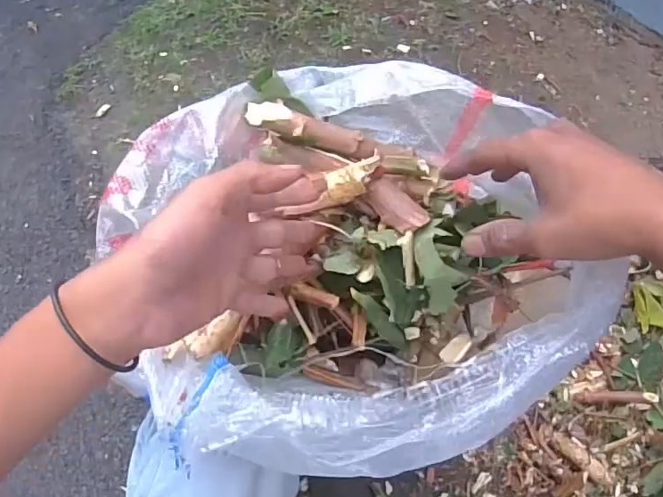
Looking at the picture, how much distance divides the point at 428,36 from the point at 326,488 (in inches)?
46.05

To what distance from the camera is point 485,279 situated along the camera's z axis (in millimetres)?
413

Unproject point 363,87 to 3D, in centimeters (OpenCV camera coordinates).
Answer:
(2.8, -12.2, 40.6)

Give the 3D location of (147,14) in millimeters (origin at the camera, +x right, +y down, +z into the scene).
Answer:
(-558, -777, 1596)

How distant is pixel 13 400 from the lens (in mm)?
237

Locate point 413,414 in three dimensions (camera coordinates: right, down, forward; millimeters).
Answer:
(48, 90, 293)

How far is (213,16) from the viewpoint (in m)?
1.544

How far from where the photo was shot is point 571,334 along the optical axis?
0.307 meters

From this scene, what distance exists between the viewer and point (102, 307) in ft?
0.839

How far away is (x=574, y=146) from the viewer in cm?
27.4

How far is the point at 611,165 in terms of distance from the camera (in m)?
0.258

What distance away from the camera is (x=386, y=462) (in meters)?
0.306

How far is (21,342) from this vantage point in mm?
242

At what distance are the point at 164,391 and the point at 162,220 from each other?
163mm
